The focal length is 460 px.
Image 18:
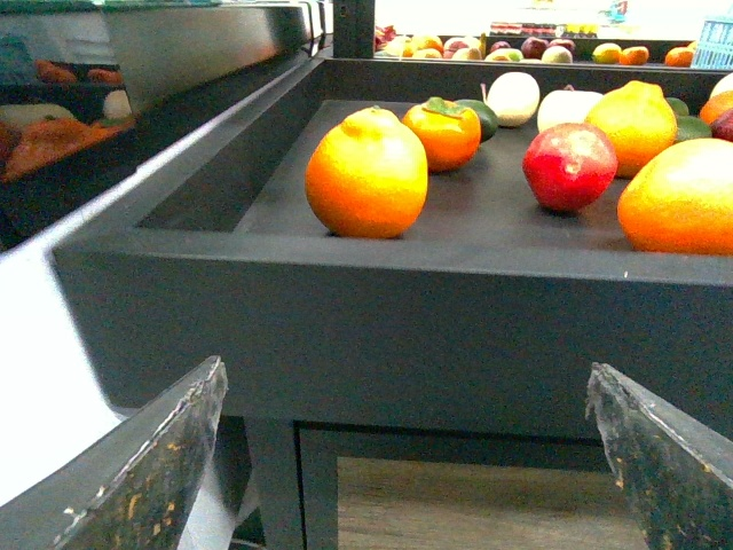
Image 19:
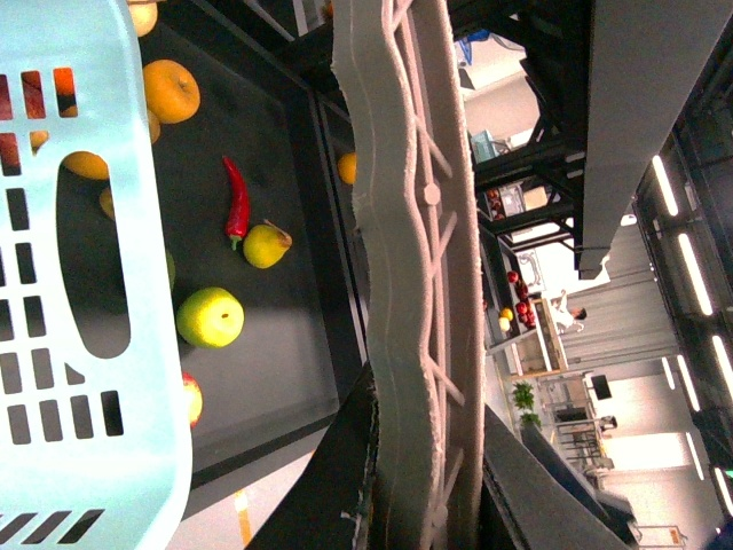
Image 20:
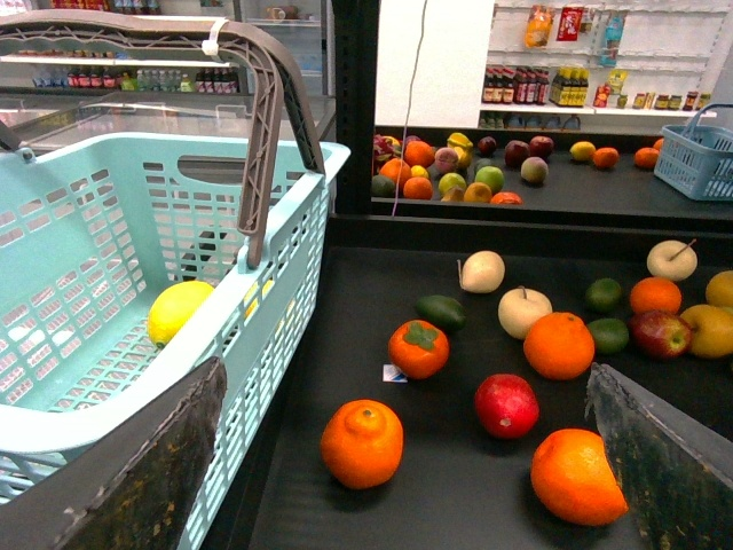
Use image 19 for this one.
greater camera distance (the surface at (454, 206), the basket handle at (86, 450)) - the basket handle at (86, 450)
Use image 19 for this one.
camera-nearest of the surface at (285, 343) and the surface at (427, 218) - the surface at (427, 218)
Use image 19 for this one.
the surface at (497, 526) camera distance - 6.2 cm
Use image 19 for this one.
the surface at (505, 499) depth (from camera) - 6.1 cm
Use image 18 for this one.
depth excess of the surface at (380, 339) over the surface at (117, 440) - 11.6 cm
